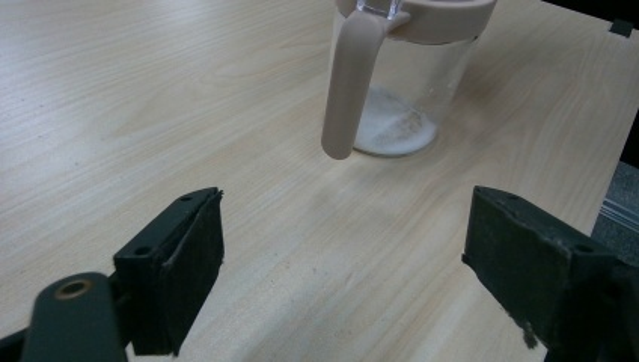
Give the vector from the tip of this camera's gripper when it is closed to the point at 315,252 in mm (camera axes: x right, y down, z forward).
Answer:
(-12, 27, 47)

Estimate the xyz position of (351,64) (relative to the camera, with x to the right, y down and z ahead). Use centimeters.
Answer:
(1.3, -4.8, 13.4)

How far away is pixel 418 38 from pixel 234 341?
0.497 feet

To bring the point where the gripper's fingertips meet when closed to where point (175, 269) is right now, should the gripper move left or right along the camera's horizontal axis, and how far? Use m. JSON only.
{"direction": "left", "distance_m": 0.039}

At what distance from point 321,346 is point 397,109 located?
4.94 inches

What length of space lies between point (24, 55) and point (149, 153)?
157mm

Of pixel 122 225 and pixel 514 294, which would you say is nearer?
pixel 514 294

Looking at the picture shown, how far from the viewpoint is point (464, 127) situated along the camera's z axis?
9.37 inches

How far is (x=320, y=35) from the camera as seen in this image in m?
0.315

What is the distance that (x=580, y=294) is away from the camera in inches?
2.49

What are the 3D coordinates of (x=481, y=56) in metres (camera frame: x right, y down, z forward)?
(0.157, -0.121, 0.315)

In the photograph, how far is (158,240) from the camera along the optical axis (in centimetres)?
6.7

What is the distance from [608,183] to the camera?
211mm

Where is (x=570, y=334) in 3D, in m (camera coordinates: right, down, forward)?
(0.051, 0.031, 0.066)

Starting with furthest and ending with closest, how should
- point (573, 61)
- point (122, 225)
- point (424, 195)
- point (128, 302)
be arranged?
point (573, 61)
point (424, 195)
point (122, 225)
point (128, 302)

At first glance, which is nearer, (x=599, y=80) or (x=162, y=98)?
(x=162, y=98)

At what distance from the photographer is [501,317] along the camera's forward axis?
0.147 metres

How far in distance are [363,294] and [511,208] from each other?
0.282 feet

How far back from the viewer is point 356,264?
0.158 m

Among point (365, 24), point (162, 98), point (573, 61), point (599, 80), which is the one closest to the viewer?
point (365, 24)

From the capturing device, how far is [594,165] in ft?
0.728

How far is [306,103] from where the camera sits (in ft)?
0.787

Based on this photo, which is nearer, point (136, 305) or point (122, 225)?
point (136, 305)

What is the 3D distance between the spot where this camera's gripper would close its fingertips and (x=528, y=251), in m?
0.056

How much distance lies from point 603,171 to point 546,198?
59 mm

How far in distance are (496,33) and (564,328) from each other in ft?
1.223

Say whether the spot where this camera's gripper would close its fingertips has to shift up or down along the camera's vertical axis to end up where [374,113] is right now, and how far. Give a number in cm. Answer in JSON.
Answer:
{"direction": "up", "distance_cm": 4.6}
